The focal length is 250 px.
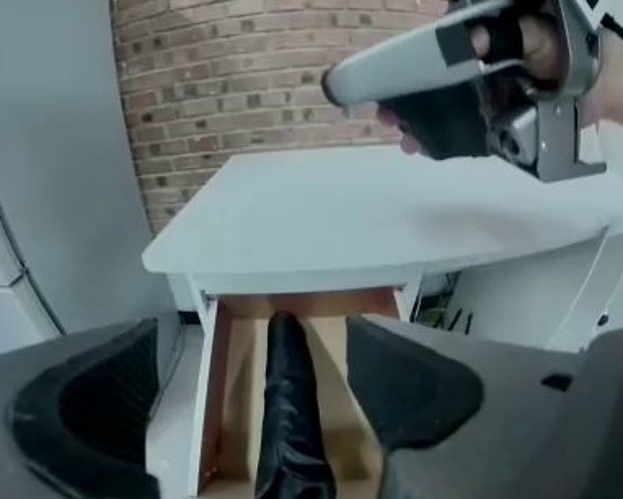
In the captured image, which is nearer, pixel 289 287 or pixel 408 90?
pixel 408 90

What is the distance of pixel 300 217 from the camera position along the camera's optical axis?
0.350 m

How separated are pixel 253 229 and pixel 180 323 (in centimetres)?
86.9

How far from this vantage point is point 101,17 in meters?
0.329

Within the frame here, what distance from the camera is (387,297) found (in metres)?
0.409

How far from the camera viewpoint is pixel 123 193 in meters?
0.584

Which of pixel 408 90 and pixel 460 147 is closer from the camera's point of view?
pixel 408 90

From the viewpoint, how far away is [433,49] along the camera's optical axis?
0.091 meters

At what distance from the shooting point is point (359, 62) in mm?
104

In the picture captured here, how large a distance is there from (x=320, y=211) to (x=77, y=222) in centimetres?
53.6

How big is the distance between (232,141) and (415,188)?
1.863 ft

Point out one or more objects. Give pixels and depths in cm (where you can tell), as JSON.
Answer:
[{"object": "black folded umbrella", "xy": [286, 431]}, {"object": "white table", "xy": [384, 216], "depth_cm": 35.4}, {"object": "brick wall", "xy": [268, 0], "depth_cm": 49.2}, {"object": "tall grey cabinet", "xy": [7, 111]}, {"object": "open wooden drawer", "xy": [216, 415], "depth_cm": 32.0}]

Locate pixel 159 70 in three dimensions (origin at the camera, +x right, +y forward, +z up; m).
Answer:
(-0.460, 0.539, 0.555)

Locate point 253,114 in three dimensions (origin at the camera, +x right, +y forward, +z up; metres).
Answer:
(-0.169, 0.677, 0.420)

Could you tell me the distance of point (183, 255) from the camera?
263mm

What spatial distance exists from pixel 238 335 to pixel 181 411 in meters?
0.514

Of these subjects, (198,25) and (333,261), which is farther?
(198,25)

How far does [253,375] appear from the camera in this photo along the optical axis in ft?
1.293
